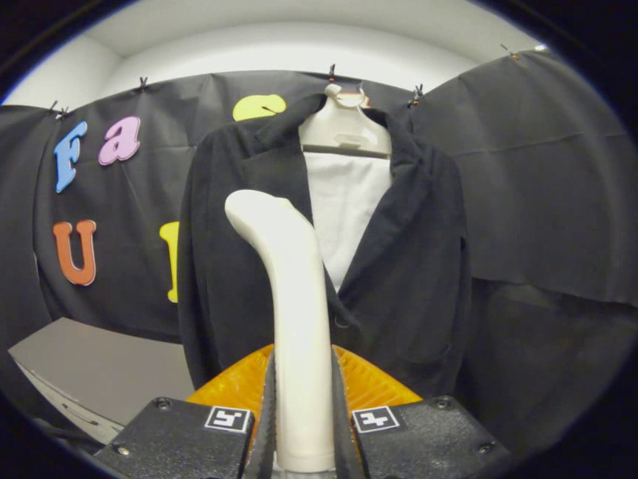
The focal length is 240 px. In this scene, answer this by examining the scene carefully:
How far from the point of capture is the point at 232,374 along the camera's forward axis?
0.304 ft

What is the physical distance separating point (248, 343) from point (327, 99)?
15.70 inches

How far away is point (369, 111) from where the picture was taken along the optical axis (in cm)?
31.6

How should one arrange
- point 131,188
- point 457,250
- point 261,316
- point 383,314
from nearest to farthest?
point 261,316, point 383,314, point 457,250, point 131,188

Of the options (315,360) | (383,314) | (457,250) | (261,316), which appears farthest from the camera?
(457,250)

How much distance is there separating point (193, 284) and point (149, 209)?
21.76 inches

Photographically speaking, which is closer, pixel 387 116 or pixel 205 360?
pixel 205 360

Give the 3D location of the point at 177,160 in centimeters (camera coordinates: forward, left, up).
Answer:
(62.7, 45.0, 30.2)

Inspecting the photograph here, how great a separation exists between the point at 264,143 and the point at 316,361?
0.831 feet

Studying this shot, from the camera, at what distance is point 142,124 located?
1.873ft

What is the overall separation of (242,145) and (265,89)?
2.098 feet

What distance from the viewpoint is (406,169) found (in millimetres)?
278

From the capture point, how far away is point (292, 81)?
693 millimetres

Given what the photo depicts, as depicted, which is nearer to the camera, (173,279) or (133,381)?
(133,381)

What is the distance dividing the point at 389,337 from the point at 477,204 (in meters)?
0.48

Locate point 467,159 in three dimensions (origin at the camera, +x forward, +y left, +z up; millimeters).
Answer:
(548, -428, 270)

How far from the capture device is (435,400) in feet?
0.20

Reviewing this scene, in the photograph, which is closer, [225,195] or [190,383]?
[225,195]

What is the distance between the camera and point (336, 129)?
0.956 ft

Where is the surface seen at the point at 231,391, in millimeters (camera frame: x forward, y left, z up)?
(78, 38, -76)

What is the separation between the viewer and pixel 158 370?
0.31m

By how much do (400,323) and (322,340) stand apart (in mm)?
208

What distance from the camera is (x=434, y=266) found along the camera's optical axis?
29.1cm
